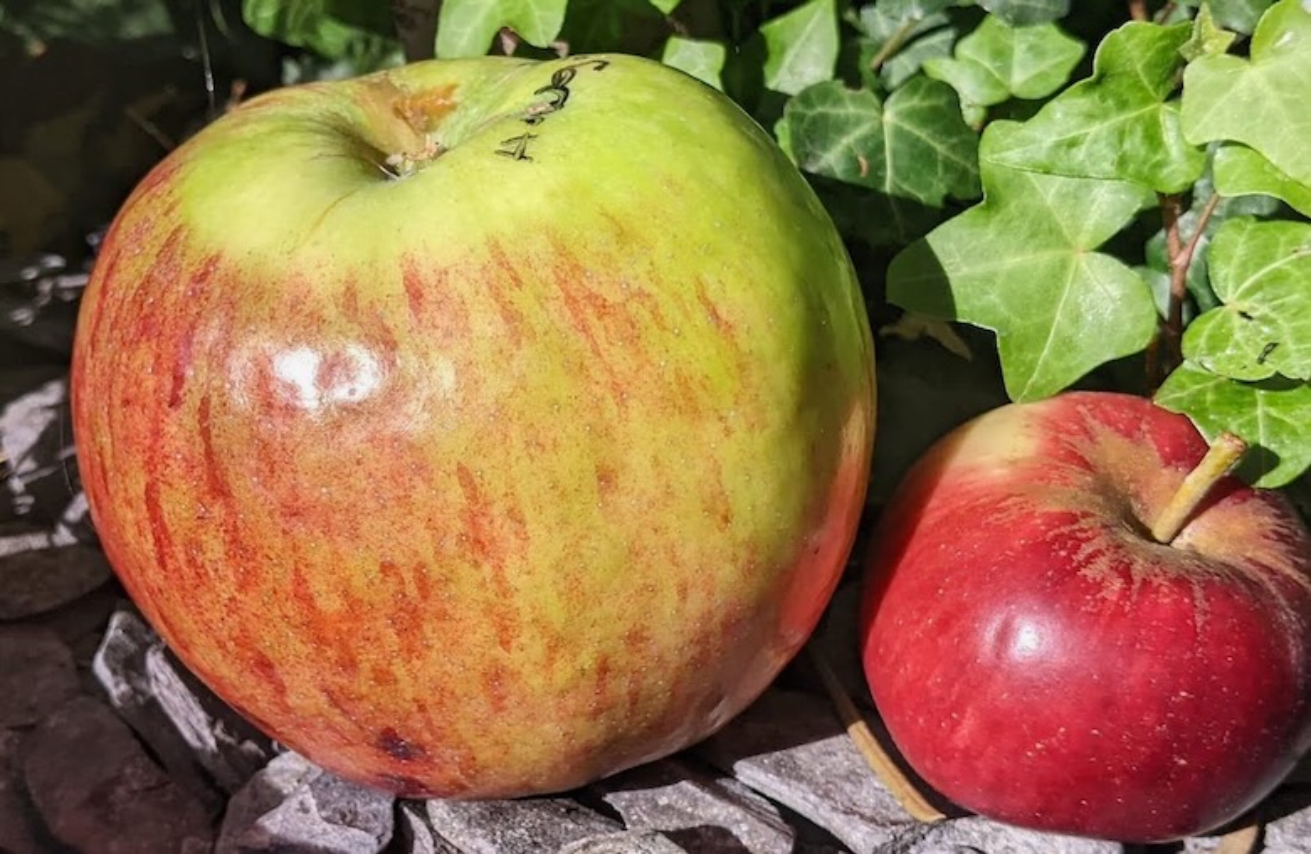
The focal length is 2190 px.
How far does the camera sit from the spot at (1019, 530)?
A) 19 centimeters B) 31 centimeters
B)
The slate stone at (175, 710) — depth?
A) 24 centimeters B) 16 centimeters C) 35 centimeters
C)
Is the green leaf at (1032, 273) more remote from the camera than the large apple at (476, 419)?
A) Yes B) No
A)
